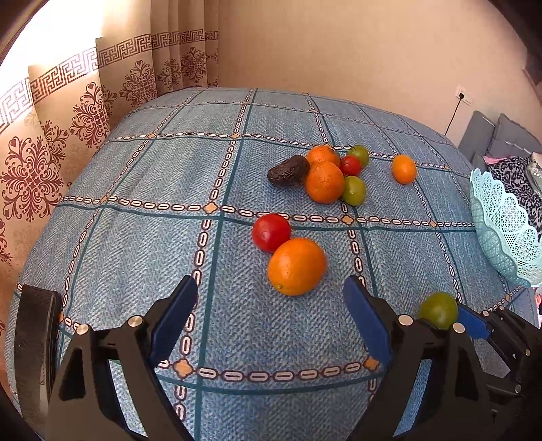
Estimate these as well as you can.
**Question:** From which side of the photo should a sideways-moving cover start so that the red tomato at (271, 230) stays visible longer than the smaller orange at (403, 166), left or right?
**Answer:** Right.

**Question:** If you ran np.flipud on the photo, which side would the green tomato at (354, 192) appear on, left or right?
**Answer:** Right.

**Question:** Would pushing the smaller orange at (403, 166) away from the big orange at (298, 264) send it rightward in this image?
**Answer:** Yes.

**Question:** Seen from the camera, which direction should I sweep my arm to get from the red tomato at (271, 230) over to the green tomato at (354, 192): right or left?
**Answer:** Right.

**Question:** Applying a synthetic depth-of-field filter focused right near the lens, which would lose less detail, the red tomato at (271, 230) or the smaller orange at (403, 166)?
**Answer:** The red tomato.

